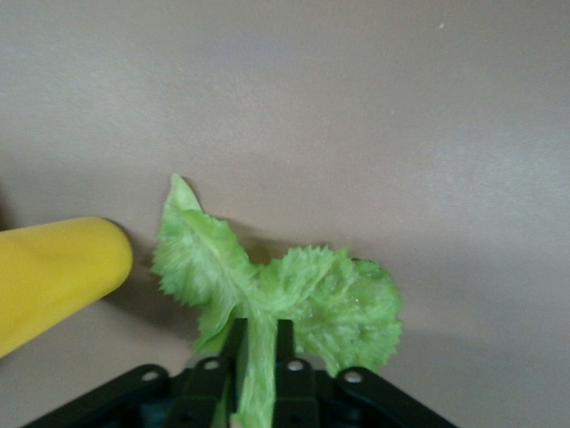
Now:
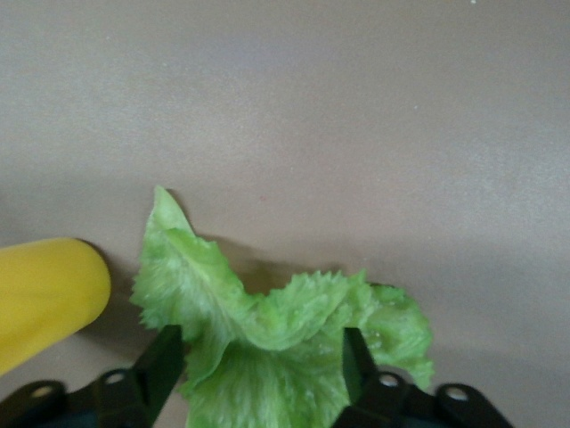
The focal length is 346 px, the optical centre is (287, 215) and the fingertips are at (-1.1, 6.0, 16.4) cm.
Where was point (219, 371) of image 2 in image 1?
[226, 329]
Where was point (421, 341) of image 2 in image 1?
[392, 305]
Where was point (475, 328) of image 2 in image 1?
[436, 297]
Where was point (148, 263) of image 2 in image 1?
[165, 239]
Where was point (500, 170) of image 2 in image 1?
[460, 167]
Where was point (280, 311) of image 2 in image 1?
[278, 278]
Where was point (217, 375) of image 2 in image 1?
[224, 333]
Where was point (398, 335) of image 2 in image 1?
[373, 300]
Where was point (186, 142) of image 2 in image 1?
[198, 136]
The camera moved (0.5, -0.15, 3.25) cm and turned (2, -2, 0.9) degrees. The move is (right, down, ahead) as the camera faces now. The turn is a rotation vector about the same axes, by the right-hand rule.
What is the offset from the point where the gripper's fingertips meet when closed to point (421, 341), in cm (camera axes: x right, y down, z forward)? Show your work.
Same point in image 1: (392, 305)
Lens distortion: small
Without the rotation = (392, 305) rotated by (-2, 2, -0.9) degrees = (408, 317)
Shift in y = 317 − 341 = -24 px
Pixels from centre = 317 − 215 = 102 px
Depth = (focal length × move down − pixels from centre × move ahead) ÷ shift = (346 × (-0.15) − 102 × 3.25) ÷ (-24) = (-51.9 − 331.5) ÷ (-24) = -383.4 ÷ (-24) = 16.0 cm
Right of the camera = (x − centre x) × depth ÷ focal length = (421 − 287) × 16.0 ÷ 346 = 6.2 cm
Down from the camera = (y − centre y) × depth ÷ focal length = (341 − 215) × 16.0 ÷ 346 = 5.8 cm
From the fingertips = (right, down, depth) − fingertips = (6.2, 5.8, 16.0) − (-1.1, 6.0, 16.4) = (7.3, -0.2, -0.4) cm
Between the fingers? no
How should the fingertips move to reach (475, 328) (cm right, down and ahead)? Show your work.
Same point in image 1: (436, 297)
Lens distortion: small
Without the rotation = (436, 297) rotated by (-2, 2, -0.9) degrees = (453, 309)
Shift in x = 453 − 475 = -22 px
Pixels from centre = 453 − 287 = 166 px
Depth = (focal length × move right − pixels from centre × move ahead) ÷ shift = (346 × 0.5 − 166 × 3.25) ÷ (-22) = (173 − 539.5) ÷ (-22) = -366.5 ÷ (-22) = 16.7 cm
Right of the camera = (x − centre x) × depth ÷ focal length = (475 − 287) × 16.7 ÷ 346 = 9.1 cm
Down from the camera = (y − centre y) × depth ÷ focal length = (328 − 215) × 16.7 ÷ 346 = 5.5 cm
From the fingertips = (right, down, depth) − fingertips = (9.1, 5.5, 16.7) − (-1.1, 6.0, 16.4) = (10.2, -0.5, 0.3) cm
Between the fingers? no
